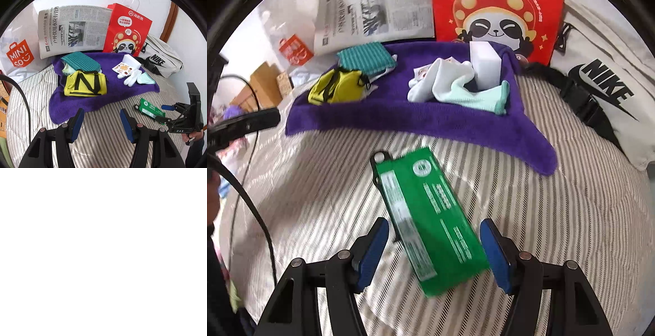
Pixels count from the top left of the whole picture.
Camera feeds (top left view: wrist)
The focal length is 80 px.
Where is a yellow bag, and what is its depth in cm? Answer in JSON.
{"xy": [85, 85], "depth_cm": 19.3}
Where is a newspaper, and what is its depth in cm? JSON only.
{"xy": [72, 31], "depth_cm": 21.3}
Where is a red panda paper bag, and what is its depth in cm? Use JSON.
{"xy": [128, 32], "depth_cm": 27.9}
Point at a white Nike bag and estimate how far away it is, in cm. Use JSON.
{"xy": [160, 60], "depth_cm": 34.7}
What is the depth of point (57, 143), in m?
0.049
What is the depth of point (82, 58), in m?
0.241
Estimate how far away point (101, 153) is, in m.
0.133
